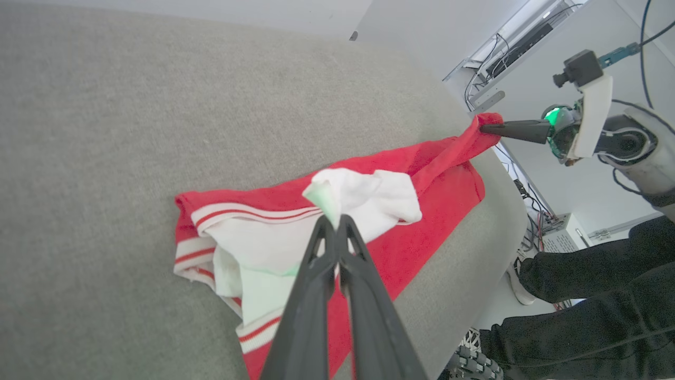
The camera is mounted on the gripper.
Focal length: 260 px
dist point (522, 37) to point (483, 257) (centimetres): 199.4
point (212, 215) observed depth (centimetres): 19.0
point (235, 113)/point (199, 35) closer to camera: point (235, 113)
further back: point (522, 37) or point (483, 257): point (522, 37)
